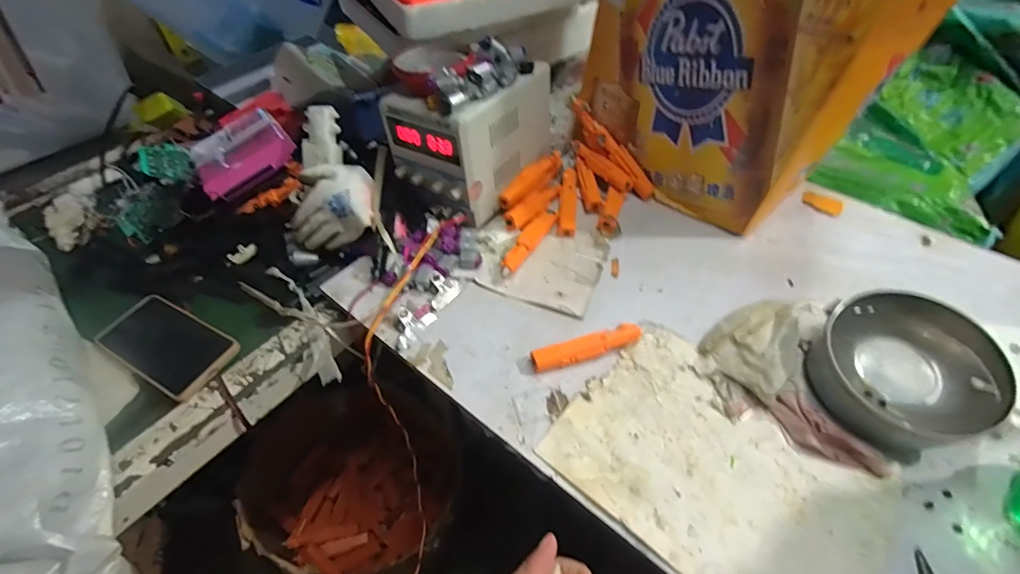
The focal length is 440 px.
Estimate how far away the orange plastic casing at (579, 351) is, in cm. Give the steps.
Opposite edges: (532, 363), (641, 330)
Physical size ≈ 12.4 cm
Apparent size = √((641 - 532)² + (363 - 330)²) = 114 px
Distance = focal length · physical size / apparent size = 440 · 12.4 / 114 = 47.9 cm
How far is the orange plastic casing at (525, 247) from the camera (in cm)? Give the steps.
Opposite edges: (552, 213), (503, 274)
Physical size ≈ 10.0 cm
Apparent size = √((552 - 503)² + (274 - 213)²) = 78 px
Distance = focal length · physical size / apparent size = 440 · 10.0 / 78 = 56.4 cm
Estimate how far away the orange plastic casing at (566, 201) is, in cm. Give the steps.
Opposite edges: (569, 168), (566, 236)
Physical size ≈ 9.6 cm
Apparent size = √((569 - 566)² + (236 - 168)²) = 68 px
Distance = focal length · physical size / apparent size = 440 · 9.6 / 68 = 62.1 cm
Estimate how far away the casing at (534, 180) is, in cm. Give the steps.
Opposite edges: (499, 199), (561, 160)
Physical size ≈ 10.3 cm
Apparent size = √((561 - 499)² + (199 - 160)²) = 73 px
Distance = focal length · physical size / apparent size = 440 · 10.3 / 73 = 62.1 cm
